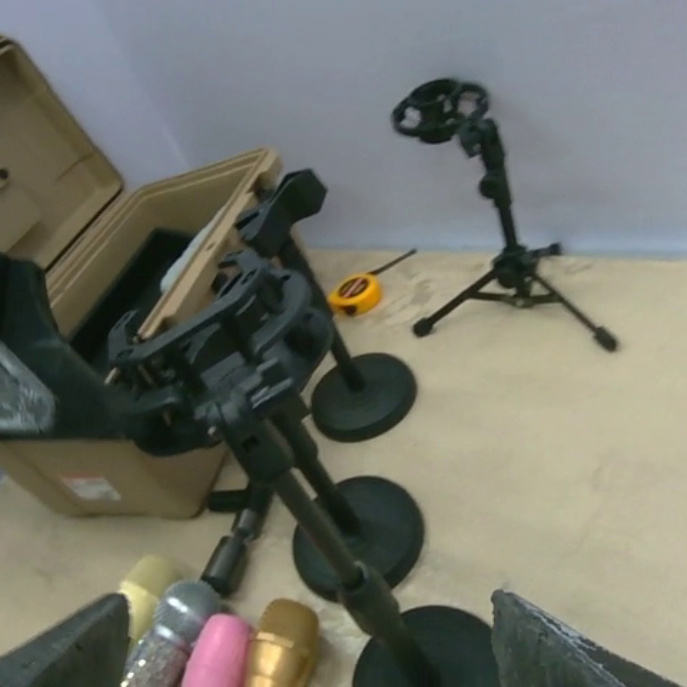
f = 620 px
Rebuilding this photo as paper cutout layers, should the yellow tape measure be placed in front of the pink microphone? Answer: no
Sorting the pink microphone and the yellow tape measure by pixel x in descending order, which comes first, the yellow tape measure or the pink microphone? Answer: the yellow tape measure
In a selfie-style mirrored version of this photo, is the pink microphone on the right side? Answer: yes
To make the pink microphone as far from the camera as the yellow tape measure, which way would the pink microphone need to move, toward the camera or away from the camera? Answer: away from the camera
